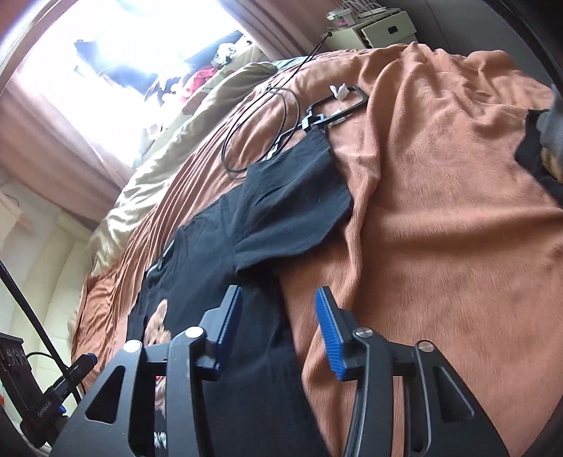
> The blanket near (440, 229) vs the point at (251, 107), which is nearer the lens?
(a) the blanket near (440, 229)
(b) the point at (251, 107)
a
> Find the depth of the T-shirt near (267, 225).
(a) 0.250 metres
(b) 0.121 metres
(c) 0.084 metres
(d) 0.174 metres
a
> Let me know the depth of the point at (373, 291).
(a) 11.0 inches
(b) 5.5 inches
b
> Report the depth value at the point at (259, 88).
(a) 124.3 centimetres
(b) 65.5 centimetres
b
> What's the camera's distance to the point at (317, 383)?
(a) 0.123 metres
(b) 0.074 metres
a
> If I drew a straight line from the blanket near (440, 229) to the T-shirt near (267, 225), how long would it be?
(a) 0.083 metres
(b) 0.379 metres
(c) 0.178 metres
c
